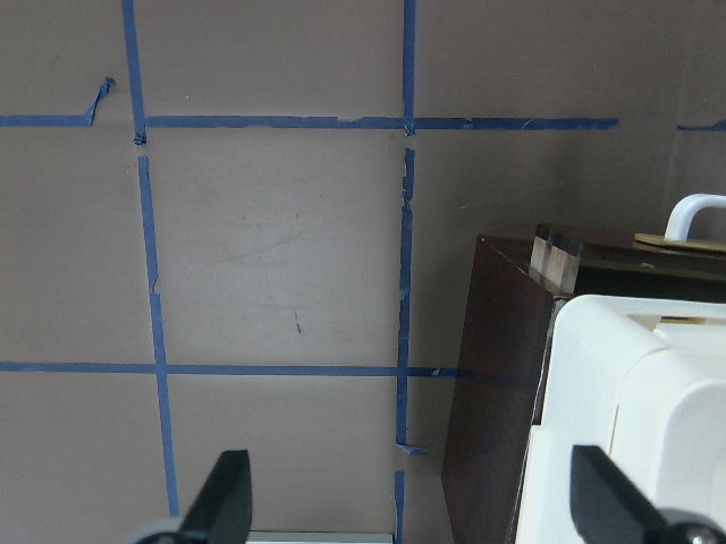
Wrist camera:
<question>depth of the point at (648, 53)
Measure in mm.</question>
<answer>447 millimetres</answer>
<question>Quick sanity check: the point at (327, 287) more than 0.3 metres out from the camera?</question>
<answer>yes</answer>
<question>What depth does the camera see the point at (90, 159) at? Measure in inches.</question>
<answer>19 inches</answer>
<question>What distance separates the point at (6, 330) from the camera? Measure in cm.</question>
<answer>51 centimetres</answer>
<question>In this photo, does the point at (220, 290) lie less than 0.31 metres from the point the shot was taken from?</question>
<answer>no</answer>
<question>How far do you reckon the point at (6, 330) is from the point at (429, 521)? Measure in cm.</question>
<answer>47 centimetres</answer>
